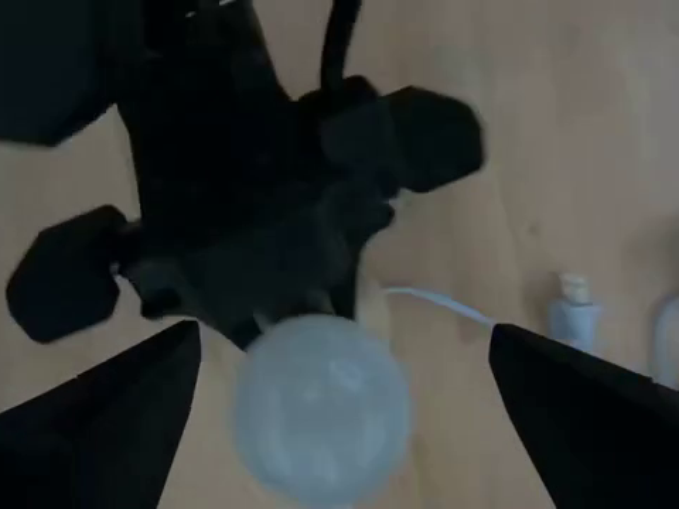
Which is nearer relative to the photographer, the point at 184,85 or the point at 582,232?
the point at 184,85

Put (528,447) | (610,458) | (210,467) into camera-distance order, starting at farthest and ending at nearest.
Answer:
(210,467) → (528,447) → (610,458)

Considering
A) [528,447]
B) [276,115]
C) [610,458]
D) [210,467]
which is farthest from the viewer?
[210,467]

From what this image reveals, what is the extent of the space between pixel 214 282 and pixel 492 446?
9.31 inches

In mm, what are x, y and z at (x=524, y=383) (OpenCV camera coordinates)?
(37, 26, 95)

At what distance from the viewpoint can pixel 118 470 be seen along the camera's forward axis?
0.067m

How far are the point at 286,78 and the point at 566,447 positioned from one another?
23.3 cm

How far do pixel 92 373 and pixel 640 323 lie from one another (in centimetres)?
31.7

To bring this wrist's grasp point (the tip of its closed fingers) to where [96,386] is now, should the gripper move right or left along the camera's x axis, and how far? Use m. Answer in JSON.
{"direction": "left", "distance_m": 0.039}

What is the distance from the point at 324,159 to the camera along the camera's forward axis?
11.8 centimetres

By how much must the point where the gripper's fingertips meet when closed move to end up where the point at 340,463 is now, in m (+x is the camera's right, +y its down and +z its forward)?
(-0.002, 0.041, 0.024)

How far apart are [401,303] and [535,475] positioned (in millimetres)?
139

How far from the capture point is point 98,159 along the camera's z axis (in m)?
0.251

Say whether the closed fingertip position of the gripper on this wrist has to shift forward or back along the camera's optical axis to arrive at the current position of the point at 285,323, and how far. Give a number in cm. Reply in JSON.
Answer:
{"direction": "forward", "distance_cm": 3.1}

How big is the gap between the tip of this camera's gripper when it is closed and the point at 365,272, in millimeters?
165

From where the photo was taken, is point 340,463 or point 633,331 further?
point 633,331

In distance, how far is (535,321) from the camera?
0.288m

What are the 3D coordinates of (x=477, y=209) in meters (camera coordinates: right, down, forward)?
(0.081, -0.026, 0.280)

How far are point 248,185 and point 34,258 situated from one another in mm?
94

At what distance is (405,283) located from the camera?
277 millimetres

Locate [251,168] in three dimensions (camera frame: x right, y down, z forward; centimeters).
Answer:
(-2.3, -2.2, 11.7)

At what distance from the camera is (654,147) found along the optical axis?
29.0 cm

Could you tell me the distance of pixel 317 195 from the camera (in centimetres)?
11.6

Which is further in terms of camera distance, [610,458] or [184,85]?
[184,85]

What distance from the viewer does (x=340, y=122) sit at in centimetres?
12.3

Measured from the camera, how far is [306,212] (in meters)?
0.116

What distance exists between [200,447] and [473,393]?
0.168 m
